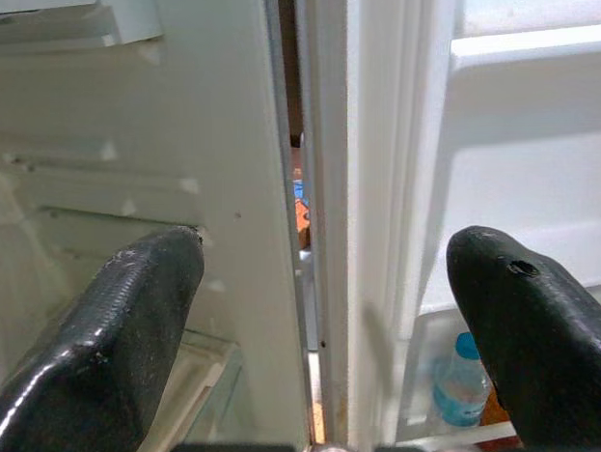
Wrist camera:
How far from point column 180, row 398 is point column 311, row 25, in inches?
about 14.6 inches
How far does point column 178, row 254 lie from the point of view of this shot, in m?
about 0.086 metres
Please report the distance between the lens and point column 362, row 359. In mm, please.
about 425 millimetres
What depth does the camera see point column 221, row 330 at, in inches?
about 18.8 inches
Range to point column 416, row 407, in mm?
about 473 millimetres
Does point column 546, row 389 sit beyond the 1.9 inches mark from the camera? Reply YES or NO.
YES
